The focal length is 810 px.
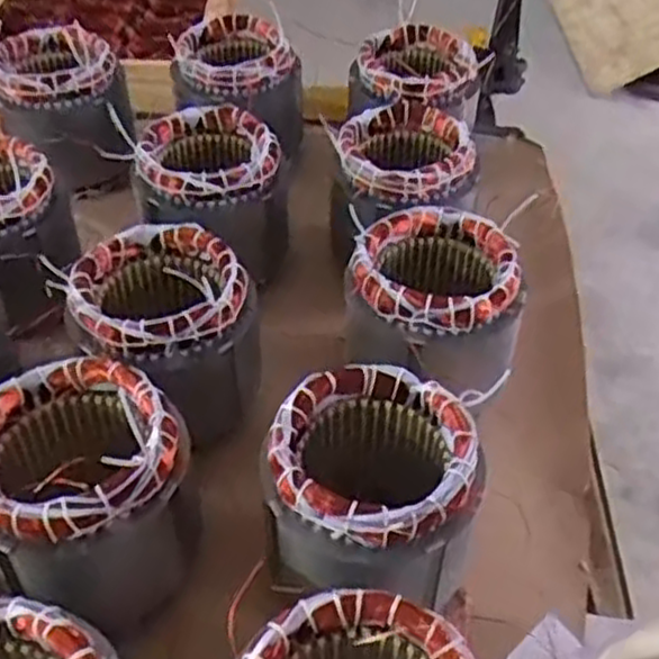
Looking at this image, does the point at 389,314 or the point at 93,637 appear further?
the point at 389,314

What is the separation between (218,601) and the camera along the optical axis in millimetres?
655

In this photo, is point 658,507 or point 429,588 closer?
point 429,588

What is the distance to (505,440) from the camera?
0.740 meters

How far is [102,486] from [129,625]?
144mm

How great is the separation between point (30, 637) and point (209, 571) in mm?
214

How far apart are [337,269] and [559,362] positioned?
0.890 ft

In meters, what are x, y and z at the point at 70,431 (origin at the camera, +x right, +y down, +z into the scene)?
(-0.196, 0.077, 0.618)

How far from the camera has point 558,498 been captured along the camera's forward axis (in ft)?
2.337

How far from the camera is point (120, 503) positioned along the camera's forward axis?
0.525 m

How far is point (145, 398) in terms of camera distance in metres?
0.582

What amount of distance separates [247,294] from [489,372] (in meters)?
0.218

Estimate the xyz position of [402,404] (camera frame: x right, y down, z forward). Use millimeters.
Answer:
(55, 56, 609)

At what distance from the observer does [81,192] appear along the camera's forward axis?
1042 millimetres

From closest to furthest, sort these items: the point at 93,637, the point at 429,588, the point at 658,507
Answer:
the point at 93,637 < the point at 429,588 < the point at 658,507

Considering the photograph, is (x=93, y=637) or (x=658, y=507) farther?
(x=658, y=507)

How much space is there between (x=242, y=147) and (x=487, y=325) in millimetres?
363

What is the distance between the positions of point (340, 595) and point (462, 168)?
50.8 cm

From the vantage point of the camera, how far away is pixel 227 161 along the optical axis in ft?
2.944

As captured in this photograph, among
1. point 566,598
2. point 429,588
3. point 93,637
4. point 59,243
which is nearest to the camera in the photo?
point 93,637

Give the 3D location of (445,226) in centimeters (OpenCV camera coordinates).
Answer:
(11.0, -9.7, 76.0)

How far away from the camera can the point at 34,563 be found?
1.755ft

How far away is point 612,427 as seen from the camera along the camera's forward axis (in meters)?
1.996
